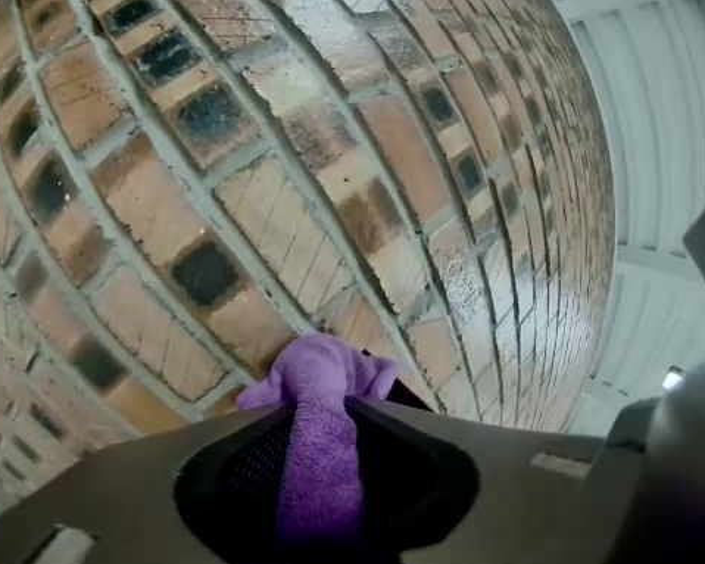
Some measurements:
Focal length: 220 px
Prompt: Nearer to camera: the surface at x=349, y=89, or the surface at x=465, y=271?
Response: the surface at x=349, y=89

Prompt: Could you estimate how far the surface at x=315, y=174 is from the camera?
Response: roughly 14.3 cm

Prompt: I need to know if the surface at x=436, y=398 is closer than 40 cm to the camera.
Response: yes

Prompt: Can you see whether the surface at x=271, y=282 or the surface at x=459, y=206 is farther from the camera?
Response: the surface at x=459, y=206

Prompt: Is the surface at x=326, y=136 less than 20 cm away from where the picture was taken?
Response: yes

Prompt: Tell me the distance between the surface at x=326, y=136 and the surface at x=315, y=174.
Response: roughly 3.0 cm

